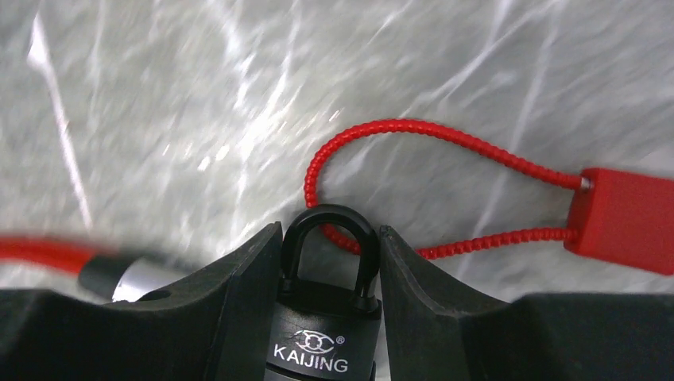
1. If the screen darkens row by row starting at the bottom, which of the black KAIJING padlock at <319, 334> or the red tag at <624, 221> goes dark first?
the black KAIJING padlock
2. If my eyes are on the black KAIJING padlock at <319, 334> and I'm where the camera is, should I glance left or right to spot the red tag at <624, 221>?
right
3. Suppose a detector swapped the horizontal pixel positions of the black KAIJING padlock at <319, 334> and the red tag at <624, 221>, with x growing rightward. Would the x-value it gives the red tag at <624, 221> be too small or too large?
too small
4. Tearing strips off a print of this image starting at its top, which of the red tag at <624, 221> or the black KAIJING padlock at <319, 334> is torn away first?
the red tag
